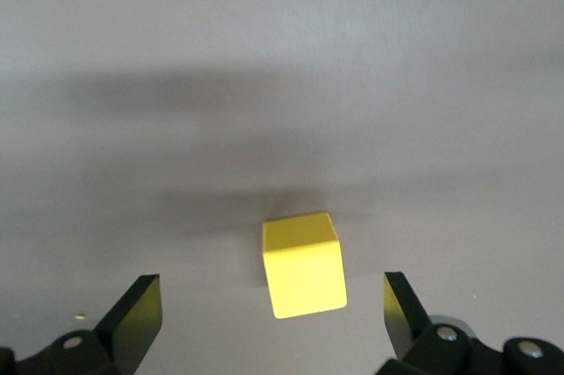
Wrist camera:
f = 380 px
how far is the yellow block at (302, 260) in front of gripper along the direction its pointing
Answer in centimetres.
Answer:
Approx. 6.3cm
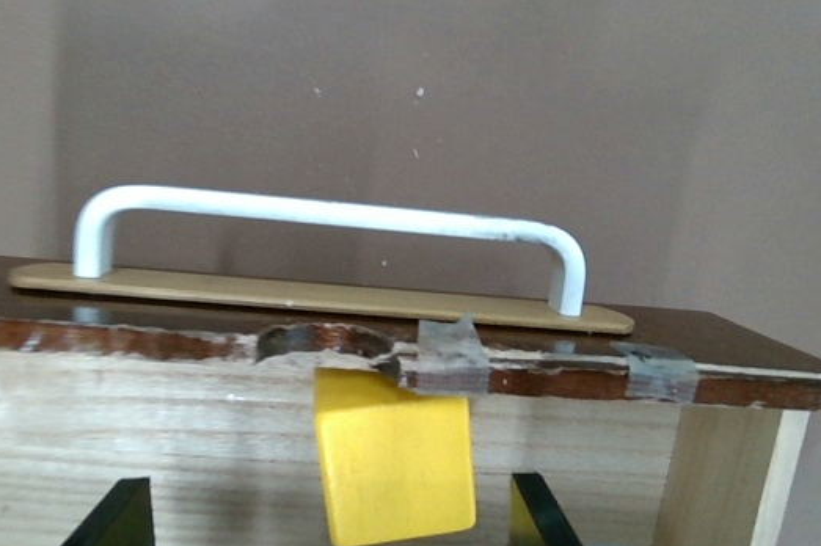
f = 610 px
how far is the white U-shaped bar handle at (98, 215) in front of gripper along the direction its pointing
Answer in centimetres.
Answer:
Approx. 3.3cm
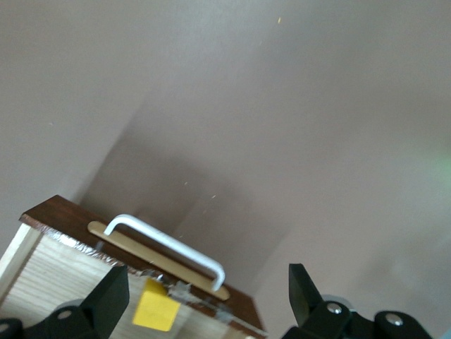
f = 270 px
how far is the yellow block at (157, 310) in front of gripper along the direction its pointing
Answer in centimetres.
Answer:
Approx. 16.3cm
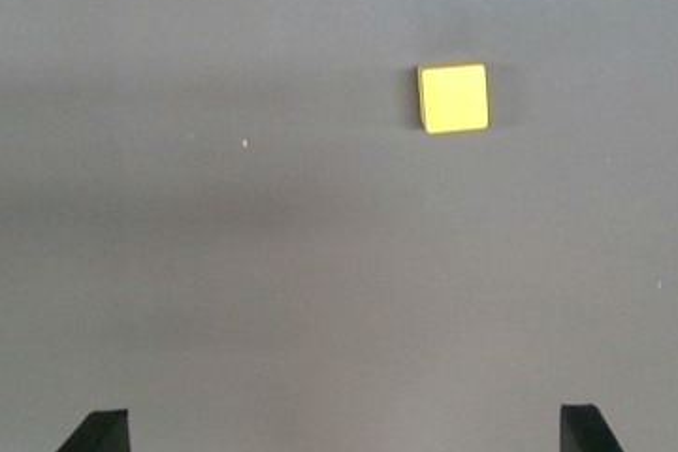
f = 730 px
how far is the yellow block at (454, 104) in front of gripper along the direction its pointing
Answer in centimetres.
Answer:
Approx. 41.6cm
